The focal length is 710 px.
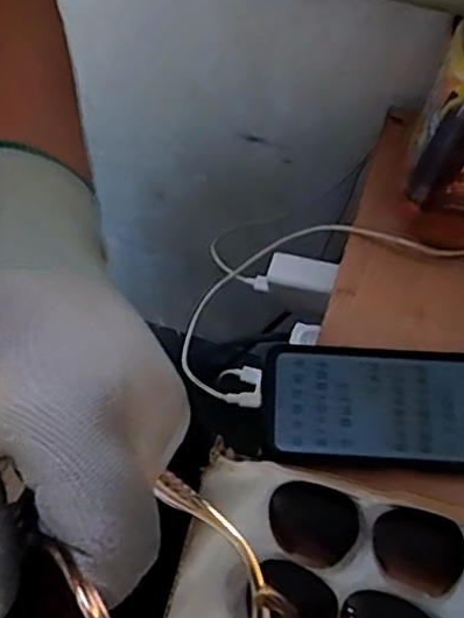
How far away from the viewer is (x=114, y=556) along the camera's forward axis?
0.524 ft

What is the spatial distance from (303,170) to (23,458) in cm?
61.0

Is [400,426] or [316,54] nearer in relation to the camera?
[400,426]

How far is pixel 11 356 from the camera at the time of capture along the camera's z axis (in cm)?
17.0

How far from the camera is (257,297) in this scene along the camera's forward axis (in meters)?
0.632

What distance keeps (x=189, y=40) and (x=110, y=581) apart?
0.583 metres

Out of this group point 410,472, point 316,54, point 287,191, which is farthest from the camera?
point 287,191

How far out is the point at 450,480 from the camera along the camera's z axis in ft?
1.538

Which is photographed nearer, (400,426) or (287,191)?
(400,426)

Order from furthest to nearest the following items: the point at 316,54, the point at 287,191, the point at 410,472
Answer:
the point at 287,191
the point at 316,54
the point at 410,472

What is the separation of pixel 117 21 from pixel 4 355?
0.552 metres

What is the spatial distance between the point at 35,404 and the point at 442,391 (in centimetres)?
37.6

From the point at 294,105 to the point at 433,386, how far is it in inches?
12.52

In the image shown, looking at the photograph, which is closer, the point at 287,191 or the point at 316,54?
the point at 316,54

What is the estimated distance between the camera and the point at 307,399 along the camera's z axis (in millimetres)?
477

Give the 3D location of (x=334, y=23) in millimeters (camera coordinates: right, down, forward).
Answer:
(80, -226, 593)

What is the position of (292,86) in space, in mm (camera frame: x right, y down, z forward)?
(53, -199, 664)

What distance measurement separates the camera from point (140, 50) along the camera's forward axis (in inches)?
26.82

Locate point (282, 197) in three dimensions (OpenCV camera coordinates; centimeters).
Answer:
(5.3, -11.6, 76.7)

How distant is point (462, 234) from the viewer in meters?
0.527

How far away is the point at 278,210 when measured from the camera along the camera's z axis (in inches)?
30.63

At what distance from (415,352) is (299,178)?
0.996ft

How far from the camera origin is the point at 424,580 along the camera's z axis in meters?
0.436
